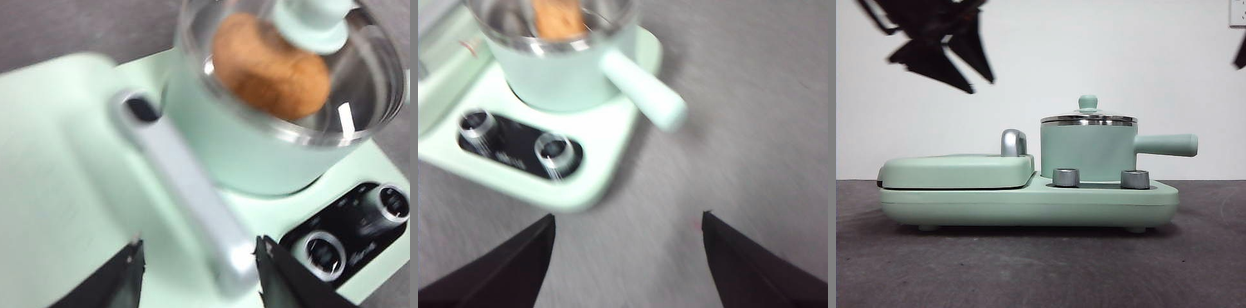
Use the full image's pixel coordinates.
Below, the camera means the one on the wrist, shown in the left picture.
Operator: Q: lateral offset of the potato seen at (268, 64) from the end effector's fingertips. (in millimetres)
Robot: Best guess: 44 mm right.
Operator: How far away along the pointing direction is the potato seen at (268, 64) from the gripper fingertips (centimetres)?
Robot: It's 15.6 cm.
